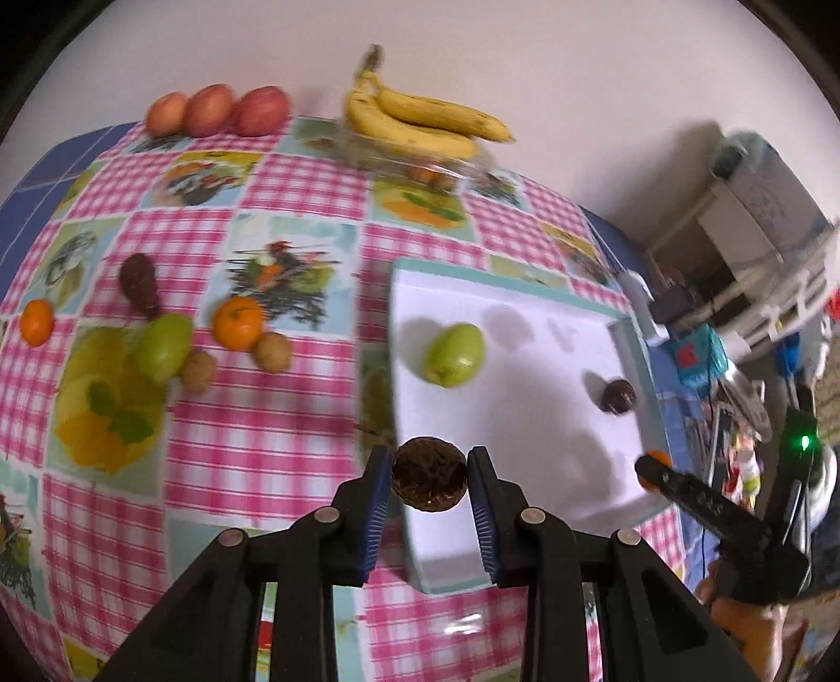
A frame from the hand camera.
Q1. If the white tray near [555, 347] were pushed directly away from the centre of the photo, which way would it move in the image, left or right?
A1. right

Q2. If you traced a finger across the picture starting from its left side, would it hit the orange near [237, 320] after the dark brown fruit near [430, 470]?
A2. no

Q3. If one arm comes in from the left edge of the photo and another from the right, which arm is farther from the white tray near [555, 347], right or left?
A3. left

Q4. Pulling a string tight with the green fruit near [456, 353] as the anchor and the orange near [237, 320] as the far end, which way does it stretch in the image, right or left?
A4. left

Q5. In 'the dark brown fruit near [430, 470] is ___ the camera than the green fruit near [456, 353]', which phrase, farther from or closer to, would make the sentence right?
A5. closer to

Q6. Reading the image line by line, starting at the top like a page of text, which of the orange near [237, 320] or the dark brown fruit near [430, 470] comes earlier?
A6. the orange

